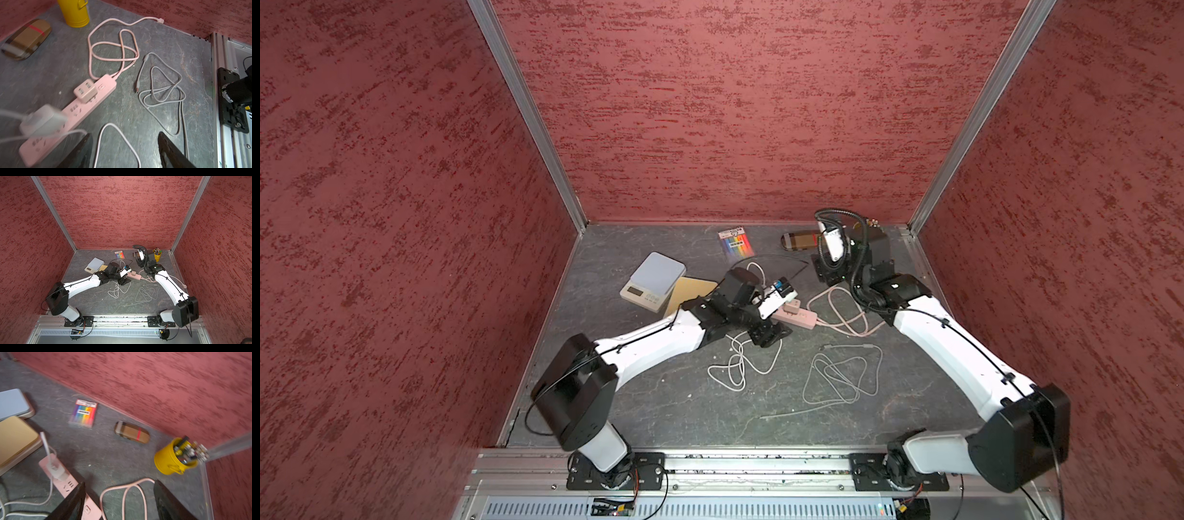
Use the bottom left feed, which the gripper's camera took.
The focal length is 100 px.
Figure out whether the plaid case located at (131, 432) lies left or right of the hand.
Right.

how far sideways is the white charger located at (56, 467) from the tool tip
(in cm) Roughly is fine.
Left 15cm.

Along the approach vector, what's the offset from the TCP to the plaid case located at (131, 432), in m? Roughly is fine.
0.30m.

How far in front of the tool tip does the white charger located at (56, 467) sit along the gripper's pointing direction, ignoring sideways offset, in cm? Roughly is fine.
11cm.

